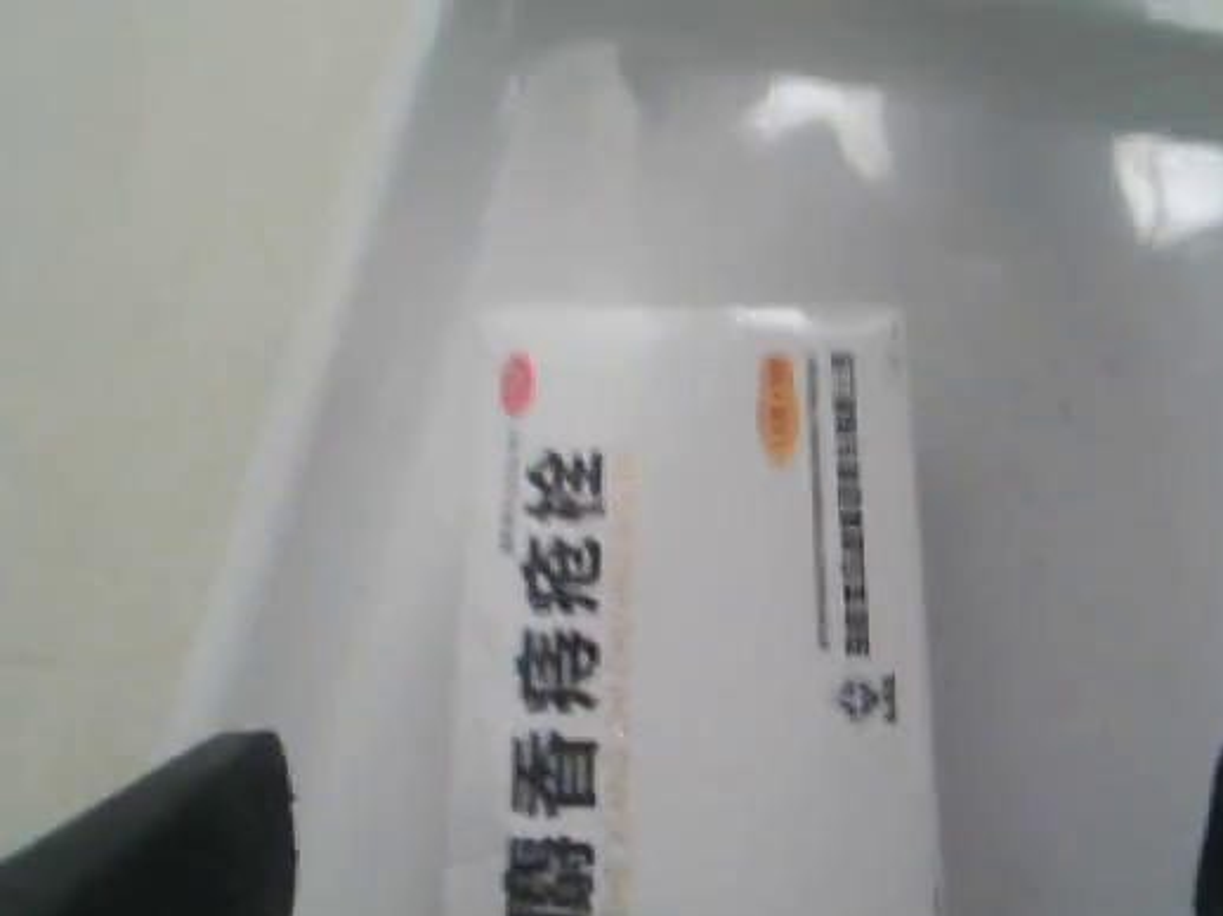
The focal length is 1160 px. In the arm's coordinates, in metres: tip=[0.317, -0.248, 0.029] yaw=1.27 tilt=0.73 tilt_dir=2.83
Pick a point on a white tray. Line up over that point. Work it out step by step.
White tray: pixel (1181, 473)
Going straight down, the gripper lands at: (758, 863)
Error right in the picture ≈ 0.067 m
Error up in the picture ≈ 0.060 m
Picture right, in the arm's axes = (cos(yaw), sin(yaw)) = (cos(1.27), sin(1.27)) = (0.296, 0.955)
Picture up, in the arm's axes = (-sin(yaw), cos(yaw)) = (-0.955, 0.296)
Move = error right × picture right + error up × picture up = 0.067 × (0.296, 0.955) + 0.060 × (-0.955, 0.296) = (-0.037, 0.082) m
Goal = tip + move = (0.317, -0.248) + (-0.037, 0.082) = (0.280, -0.166) m
Distance to move = √((-0.037)² + 0.082²) = 0.090 m
Lined up to begin with (within 0.02 m)? 0.090 ≥ 0.02, so no
